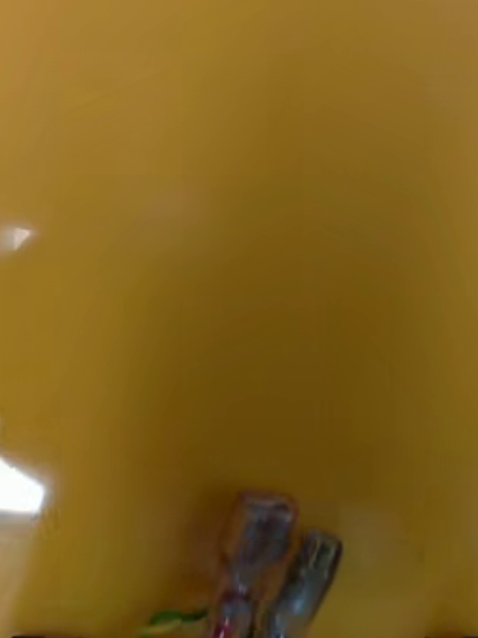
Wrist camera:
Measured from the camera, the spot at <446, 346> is 3.2 inches away.
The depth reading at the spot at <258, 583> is 3.8 inches.
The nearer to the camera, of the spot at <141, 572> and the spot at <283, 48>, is the spot at <283, 48>.
